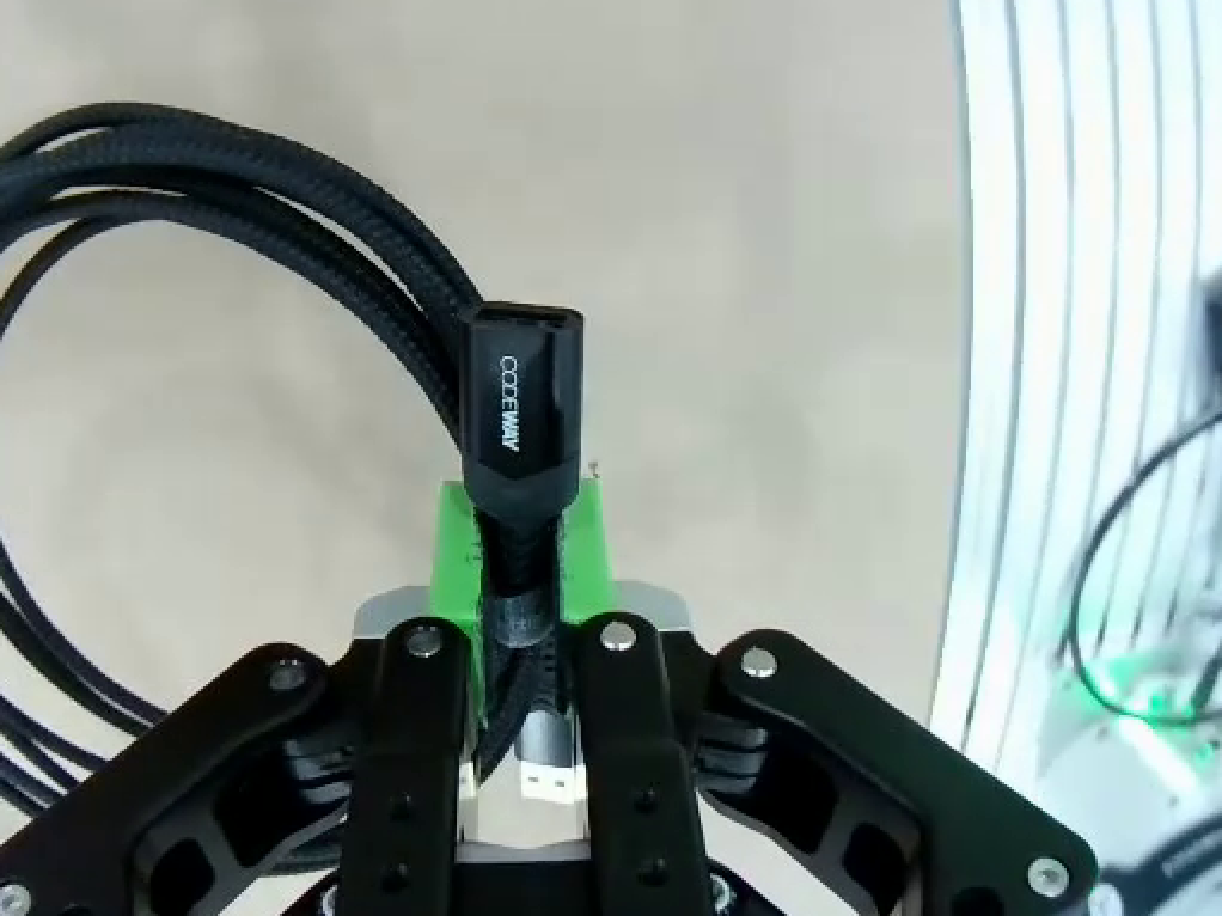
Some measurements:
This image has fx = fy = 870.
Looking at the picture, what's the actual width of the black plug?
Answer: 1.7 cm
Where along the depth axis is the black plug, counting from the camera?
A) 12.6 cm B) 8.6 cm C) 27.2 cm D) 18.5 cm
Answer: A)
